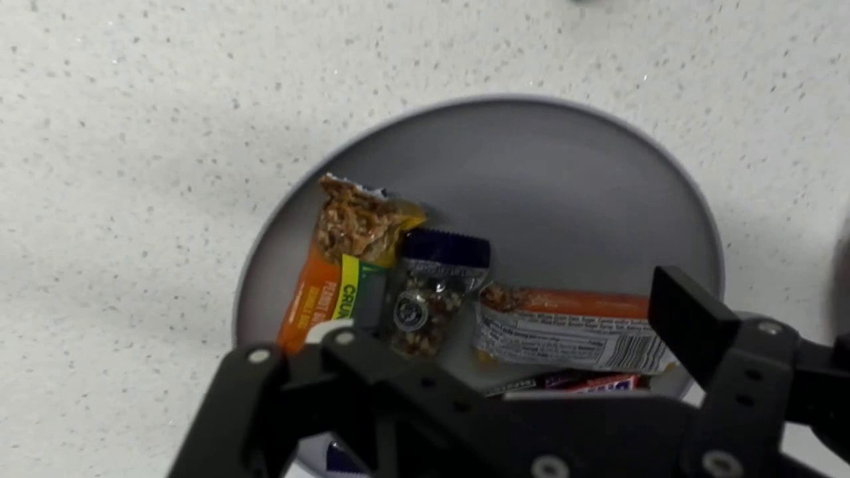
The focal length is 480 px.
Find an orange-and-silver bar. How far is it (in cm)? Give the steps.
Location: (570, 332)
Edge pixels: (567, 367), (573, 291)
Apparent span = √((573 − 567)² + (367 − 291)²) = 76 px
Actual span ≈ 4.0 cm
Depth = focal length × actual span / apparent span = 480 × 4.0 / 76 = 25.3 cm
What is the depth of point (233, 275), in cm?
24.8
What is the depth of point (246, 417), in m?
0.088
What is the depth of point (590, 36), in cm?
21.8
